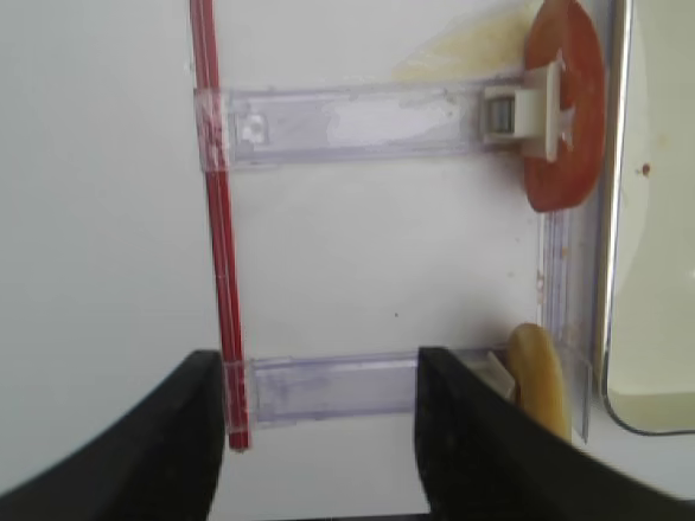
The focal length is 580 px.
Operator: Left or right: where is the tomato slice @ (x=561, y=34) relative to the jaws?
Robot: right
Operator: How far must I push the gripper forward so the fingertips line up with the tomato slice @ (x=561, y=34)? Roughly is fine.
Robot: 14 centimetres
